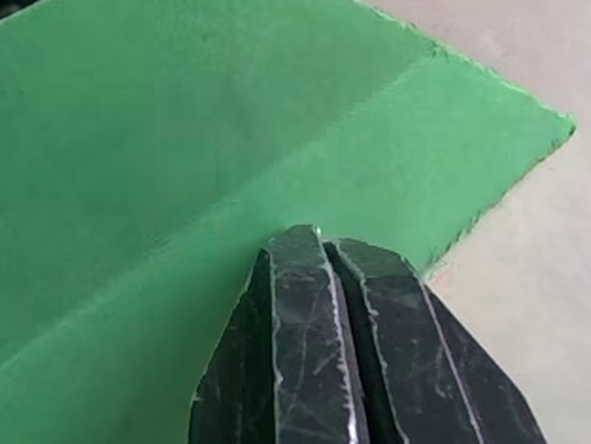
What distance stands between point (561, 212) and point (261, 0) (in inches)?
2.67

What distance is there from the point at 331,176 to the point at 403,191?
0.46 inches

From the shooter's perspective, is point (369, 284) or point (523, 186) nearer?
point (369, 284)

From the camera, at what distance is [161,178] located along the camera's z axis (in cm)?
11.4

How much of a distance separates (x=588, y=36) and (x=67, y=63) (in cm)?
12.0

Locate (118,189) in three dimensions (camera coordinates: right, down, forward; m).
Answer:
(-0.027, -0.005, 0.112)

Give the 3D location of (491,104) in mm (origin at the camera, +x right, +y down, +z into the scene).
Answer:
(34, -20, 128)

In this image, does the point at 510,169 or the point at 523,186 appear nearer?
the point at 510,169

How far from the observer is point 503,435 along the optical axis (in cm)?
6.4

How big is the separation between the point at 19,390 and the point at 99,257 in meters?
0.02

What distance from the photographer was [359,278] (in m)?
0.08

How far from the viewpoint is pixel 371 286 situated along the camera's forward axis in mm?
79

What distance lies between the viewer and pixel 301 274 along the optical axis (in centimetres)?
8.2

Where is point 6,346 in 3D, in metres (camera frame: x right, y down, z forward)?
(-0.038, 0.016, 0.098)

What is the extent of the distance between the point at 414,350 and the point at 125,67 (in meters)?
0.07

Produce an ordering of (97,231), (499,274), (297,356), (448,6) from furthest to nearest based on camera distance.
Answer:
(448,6) > (499,274) > (97,231) > (297,356)

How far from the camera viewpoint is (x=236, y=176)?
0.381ft

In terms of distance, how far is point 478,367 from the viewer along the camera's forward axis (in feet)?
0.23

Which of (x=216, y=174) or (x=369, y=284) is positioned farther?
(x=216, y=174)

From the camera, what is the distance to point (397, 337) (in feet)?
0.23

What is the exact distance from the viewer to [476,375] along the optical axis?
6.9 cm

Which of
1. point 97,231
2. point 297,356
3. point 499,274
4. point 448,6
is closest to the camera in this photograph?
point 297,356

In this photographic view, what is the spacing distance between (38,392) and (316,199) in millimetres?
49
